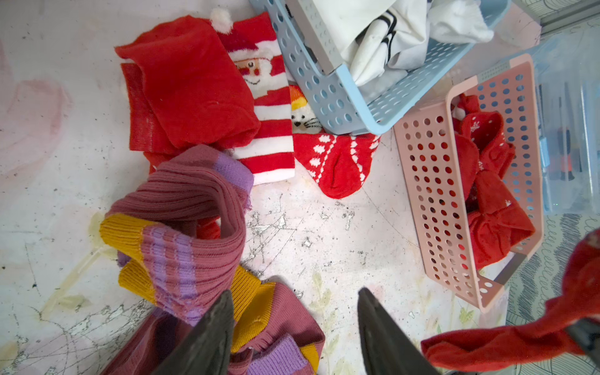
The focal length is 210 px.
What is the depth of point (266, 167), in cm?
20.4
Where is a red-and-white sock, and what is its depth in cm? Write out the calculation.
Pixel: (336, 158)
Endpoints: (334, 198), (336, 135)
Span in pixels = sqrt((336 - 334)^2 + (198 - 135)^2) = 63 px
Actual span ≈ 7.3 cm
Depth = focal length * actual span / span in pixels = 210 * 7.3 / 63 = 24.3 cm
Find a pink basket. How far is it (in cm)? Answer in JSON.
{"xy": [503, 86], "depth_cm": 33.2}
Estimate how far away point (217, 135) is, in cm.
16.6
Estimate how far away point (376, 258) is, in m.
0.32
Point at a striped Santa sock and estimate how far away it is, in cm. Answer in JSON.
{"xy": [248, 37], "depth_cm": 20.3}
